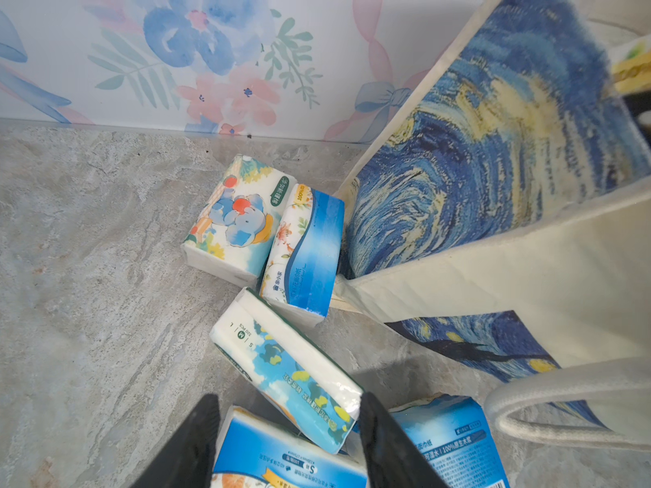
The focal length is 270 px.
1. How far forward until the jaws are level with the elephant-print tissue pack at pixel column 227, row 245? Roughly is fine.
Close to 21 cm.
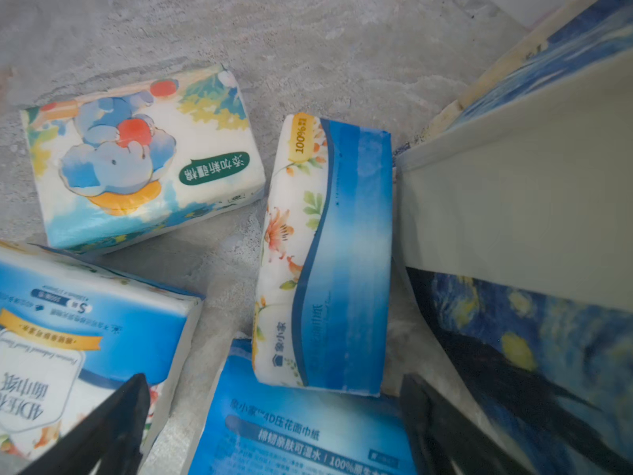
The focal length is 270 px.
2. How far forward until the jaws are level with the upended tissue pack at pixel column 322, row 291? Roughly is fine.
Close to 5 cm.
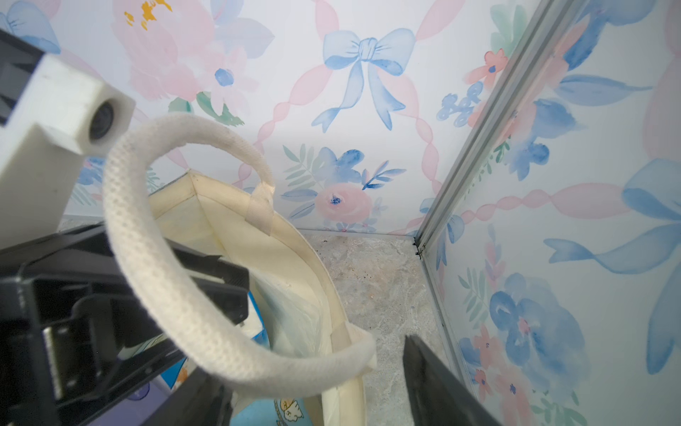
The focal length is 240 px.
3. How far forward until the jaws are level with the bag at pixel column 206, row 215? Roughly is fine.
Close to 21 cm.
